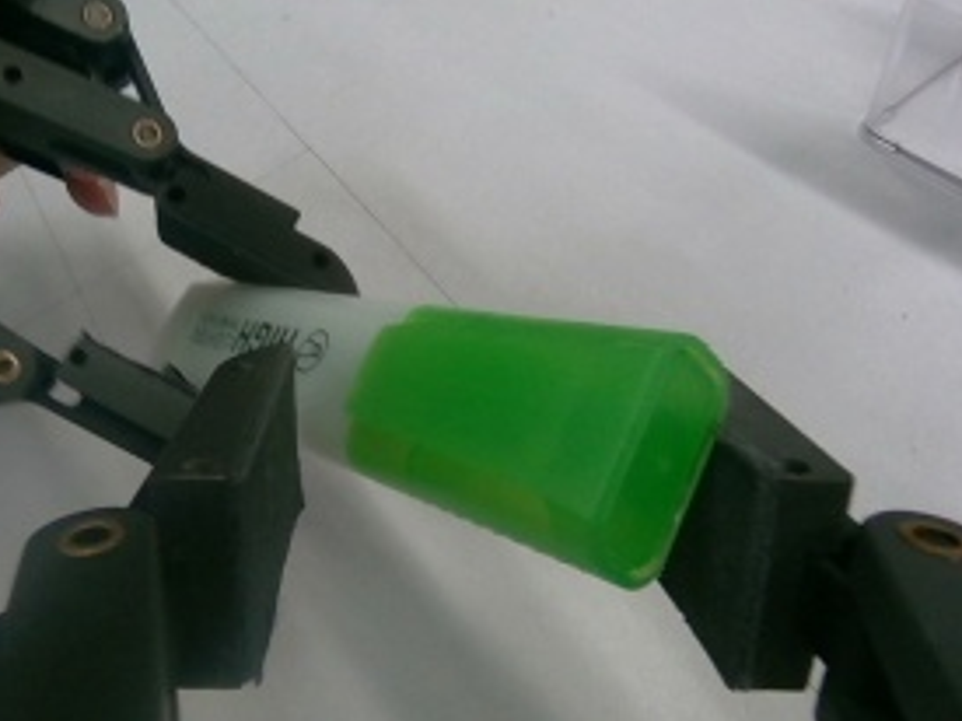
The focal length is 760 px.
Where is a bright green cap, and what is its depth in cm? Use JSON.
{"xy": [536, 421], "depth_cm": 8.0}
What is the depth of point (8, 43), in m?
0.14
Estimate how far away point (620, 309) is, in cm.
20.2
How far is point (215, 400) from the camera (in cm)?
8.3
